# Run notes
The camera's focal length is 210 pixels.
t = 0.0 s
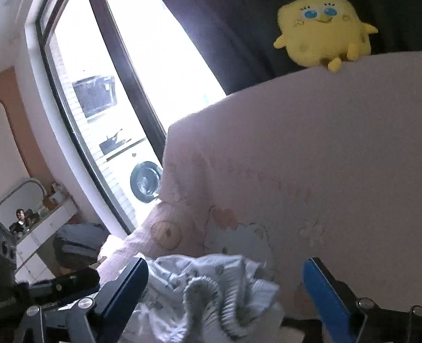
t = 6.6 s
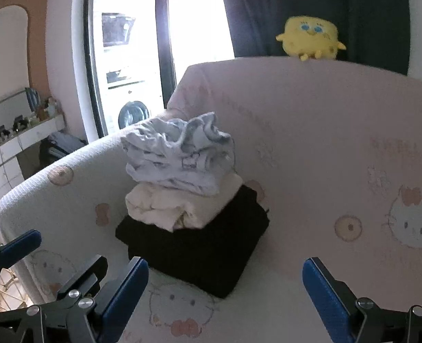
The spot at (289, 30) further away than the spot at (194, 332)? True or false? True
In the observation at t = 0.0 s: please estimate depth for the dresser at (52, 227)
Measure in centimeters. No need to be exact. Around 137 centimetres.
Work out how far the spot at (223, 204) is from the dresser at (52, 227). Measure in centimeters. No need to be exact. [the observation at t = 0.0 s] About 171 centimetres.
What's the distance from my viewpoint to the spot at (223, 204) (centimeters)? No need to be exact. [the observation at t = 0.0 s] About 43 centimetres from the camera.
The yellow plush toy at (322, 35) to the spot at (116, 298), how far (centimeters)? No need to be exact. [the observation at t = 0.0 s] 41 centimetres
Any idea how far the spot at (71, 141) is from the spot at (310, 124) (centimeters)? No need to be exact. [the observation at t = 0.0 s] Estimated: 158 centimetres.
